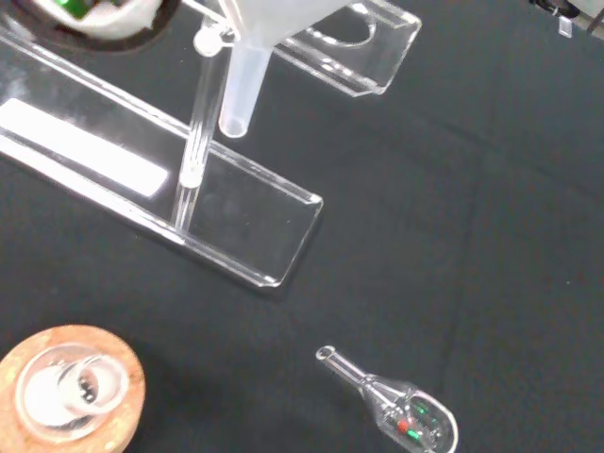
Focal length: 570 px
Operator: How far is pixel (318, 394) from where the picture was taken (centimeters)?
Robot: 38.6 cm
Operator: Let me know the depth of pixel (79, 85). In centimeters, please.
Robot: 47.1 cm
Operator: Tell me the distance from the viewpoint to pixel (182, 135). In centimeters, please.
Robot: 47.6 cm
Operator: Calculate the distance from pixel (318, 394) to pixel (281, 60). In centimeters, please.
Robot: 33.5 cm
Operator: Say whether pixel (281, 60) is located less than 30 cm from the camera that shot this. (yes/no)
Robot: no
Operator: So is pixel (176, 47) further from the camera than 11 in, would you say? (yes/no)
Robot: yes
